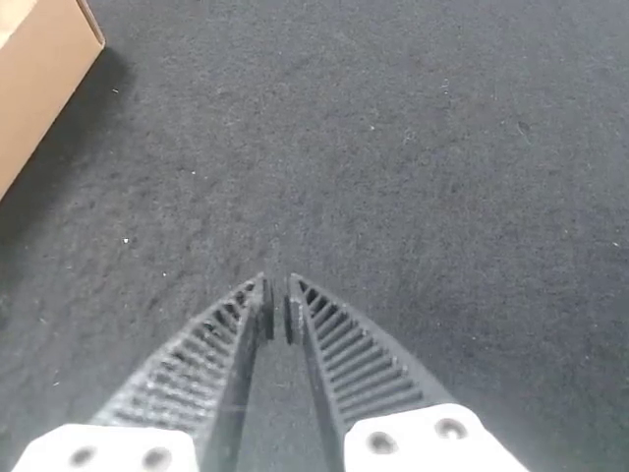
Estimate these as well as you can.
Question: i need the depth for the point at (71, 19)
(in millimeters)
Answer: ~228 mm

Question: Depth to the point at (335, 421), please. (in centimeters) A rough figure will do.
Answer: ~9 cm

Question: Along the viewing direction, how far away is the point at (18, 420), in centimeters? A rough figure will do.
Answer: ~17 cm

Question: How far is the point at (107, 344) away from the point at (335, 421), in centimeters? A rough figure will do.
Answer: ~13 cm

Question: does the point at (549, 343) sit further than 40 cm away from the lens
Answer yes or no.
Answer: No

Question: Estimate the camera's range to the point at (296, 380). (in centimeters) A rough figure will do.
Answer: ~18 cm

